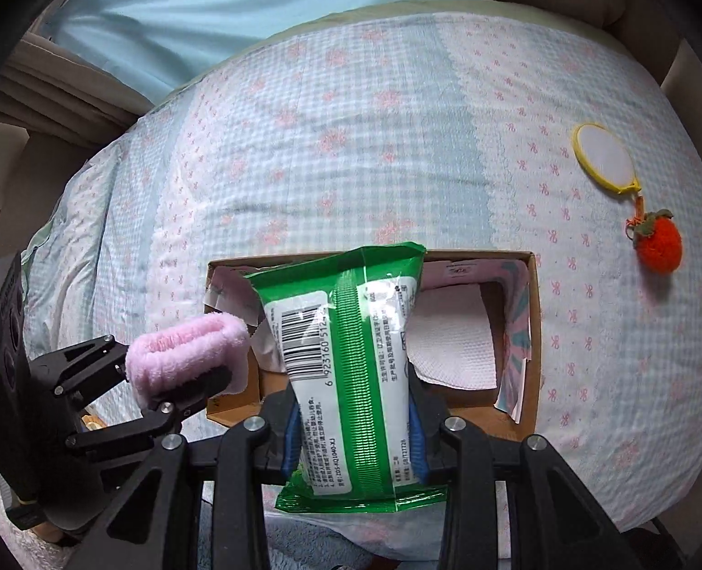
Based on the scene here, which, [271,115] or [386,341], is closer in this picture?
[386,341]

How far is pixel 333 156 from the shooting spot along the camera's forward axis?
357 millimetres

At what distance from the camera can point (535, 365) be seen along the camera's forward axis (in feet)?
0.565

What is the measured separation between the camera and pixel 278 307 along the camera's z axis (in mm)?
106

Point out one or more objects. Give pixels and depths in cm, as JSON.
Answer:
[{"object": "open cardboard box", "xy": [531, 335], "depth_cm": 17.9}, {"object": "checked bedspread", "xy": [351, 148], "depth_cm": 35.0}, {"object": "glossy green wipes pack", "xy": [351, 376], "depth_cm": 8.9}]

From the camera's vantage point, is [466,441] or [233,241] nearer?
[466,441]

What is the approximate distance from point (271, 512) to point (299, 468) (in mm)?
361

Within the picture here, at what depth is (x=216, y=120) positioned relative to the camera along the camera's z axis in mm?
460

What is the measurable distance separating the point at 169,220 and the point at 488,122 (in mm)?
570

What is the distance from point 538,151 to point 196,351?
1.340ft

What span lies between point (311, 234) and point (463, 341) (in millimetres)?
224

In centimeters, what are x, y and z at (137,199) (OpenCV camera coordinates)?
(-53.3, -22.3, 52.7)

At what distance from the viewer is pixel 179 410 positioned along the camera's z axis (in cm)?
11.4

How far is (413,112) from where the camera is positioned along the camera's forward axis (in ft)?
1.070

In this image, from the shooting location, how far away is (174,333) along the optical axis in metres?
0.130

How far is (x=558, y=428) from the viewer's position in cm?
22.2

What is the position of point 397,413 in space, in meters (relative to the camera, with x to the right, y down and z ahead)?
(0.015, 0.041, 0.083)

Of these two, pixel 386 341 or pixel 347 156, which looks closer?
pixel 386 341
